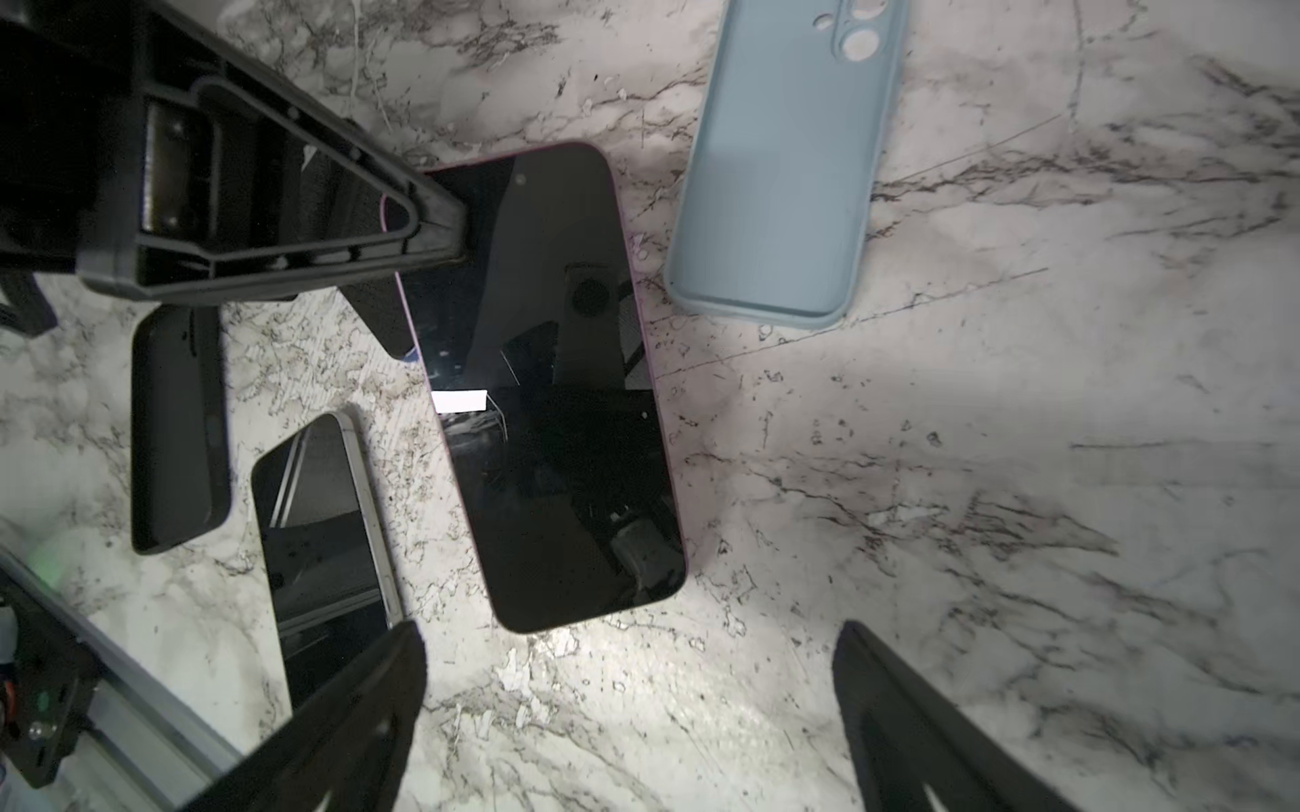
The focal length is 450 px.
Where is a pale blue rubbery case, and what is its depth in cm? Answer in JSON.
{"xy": [769, 235], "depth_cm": 18.8}
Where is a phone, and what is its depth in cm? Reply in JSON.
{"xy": [525, 319], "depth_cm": 14.3}
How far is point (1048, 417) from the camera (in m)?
0.15
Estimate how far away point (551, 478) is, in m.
0.15
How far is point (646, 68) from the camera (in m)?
0.22
